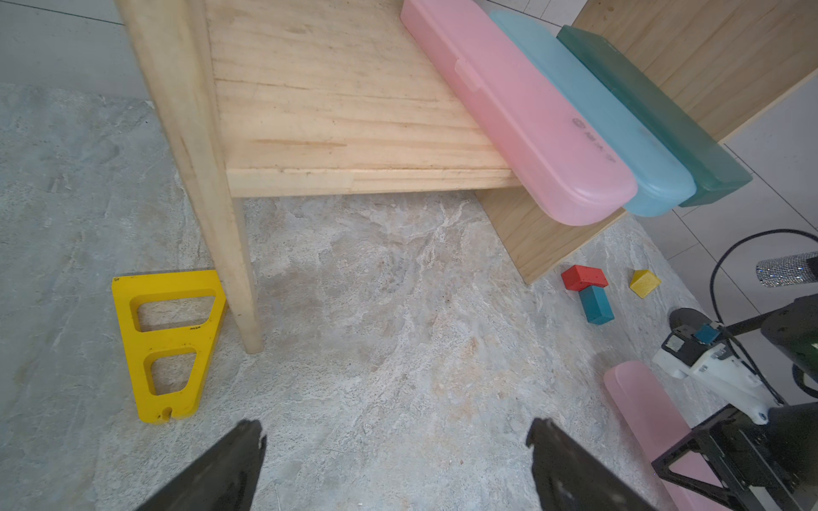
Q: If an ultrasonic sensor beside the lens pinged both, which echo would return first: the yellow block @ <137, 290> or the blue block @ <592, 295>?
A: The yellow block
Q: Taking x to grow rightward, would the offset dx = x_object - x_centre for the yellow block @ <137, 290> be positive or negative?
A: Negative
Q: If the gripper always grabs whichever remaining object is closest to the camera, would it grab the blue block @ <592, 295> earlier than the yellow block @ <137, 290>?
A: No
